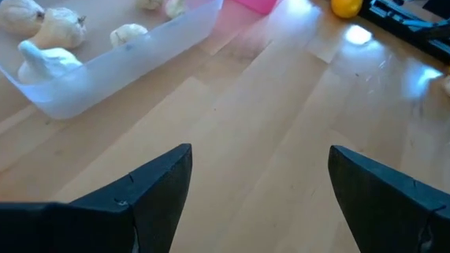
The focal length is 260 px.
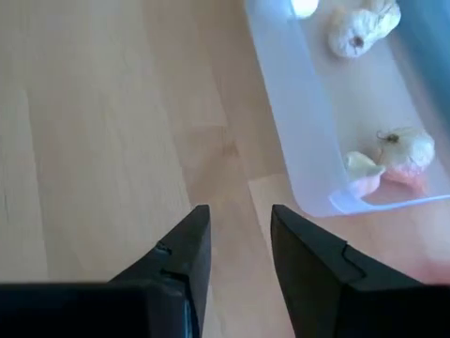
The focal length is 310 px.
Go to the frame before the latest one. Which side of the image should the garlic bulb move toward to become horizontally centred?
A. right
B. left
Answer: A. right
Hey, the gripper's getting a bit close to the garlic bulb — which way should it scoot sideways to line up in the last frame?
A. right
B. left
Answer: A. right
